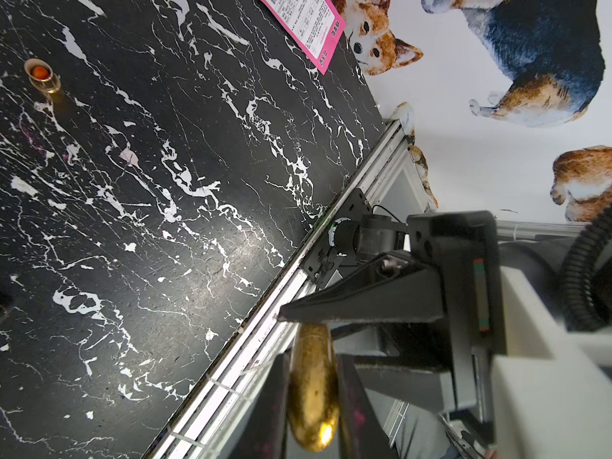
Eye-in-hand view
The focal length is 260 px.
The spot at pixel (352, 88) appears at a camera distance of 49.6 centimeters.
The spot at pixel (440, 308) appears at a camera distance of 11.1 centimeters.
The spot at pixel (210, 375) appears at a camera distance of 38.6 centimeters.
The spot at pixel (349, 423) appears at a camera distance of 6.6 centimeters.
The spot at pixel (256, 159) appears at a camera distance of 39.6 centimeters.
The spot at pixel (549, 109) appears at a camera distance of 40.0 centimeters.
